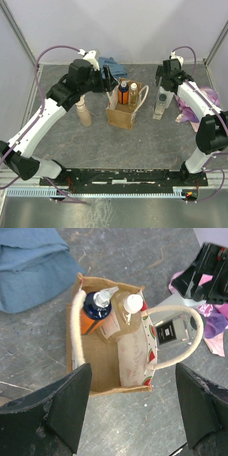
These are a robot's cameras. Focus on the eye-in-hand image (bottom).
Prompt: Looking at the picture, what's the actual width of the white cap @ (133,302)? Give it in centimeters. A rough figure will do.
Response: 3

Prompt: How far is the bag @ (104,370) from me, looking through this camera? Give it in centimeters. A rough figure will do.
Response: 46

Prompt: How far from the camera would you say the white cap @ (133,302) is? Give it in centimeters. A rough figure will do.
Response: 32

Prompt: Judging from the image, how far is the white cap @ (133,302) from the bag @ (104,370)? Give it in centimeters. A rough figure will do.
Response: 21

